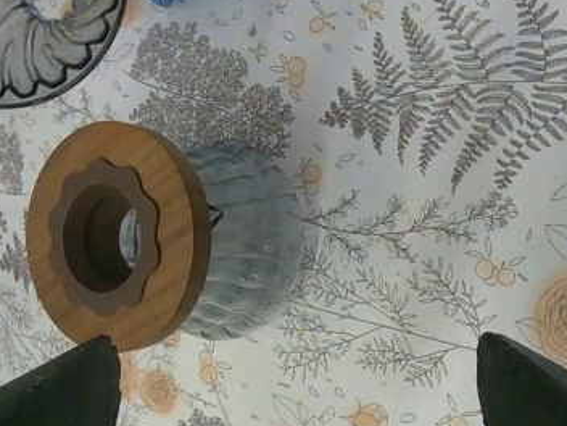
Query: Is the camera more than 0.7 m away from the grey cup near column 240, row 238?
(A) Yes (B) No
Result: (B) No
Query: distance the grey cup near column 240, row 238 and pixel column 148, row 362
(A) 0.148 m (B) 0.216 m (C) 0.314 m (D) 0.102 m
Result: (A) 0.148 m
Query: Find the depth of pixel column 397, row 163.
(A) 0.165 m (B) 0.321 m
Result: (B) 0.321 m
